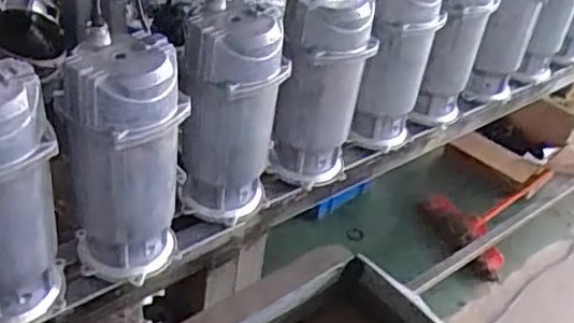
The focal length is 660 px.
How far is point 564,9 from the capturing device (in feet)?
4.36

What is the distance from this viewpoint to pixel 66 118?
2.439 ft

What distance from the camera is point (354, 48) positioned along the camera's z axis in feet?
3.02

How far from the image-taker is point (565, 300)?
81.66 inches

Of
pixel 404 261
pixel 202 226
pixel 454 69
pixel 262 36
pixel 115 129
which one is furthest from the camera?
pixel 404 261

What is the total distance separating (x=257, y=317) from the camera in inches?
33.97

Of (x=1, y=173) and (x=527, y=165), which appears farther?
(x=527, y=165)

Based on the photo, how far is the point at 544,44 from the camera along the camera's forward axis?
4.434 ft

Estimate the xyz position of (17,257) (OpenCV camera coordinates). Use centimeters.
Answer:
(-29.5, 10.5, 71.9)

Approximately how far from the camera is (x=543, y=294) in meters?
2.08

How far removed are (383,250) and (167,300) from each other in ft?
3.92

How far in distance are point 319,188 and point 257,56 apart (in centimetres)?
33.2

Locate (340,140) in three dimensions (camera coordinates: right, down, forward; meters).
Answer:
(0.081, -0.033, 1.024)

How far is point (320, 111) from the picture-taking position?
0.98 meters

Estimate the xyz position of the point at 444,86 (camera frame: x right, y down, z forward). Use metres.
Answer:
(0.283, -0.135, 1.200)

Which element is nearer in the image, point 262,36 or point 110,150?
point 110,150

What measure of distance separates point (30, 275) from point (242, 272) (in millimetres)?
419

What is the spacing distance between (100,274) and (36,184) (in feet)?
0.67

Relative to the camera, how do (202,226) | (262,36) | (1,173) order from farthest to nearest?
(202,226)
(262,36)
(1,173)

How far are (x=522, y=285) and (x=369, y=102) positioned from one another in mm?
1269

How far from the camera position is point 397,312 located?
3.028 ft

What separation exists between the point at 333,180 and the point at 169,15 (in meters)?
0.50

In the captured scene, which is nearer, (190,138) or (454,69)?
(190,138)
